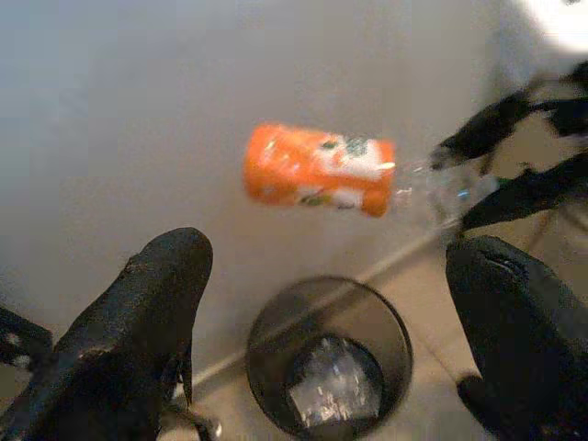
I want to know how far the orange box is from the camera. I don't see the orange box anywhere in the frame.
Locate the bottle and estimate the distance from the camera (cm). x=321, y=170, 23.7 cm
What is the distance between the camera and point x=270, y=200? It's roughly 25.6 cm from the lens.
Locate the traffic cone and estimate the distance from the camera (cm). I don't see the traffic cone anywhere in the frame.
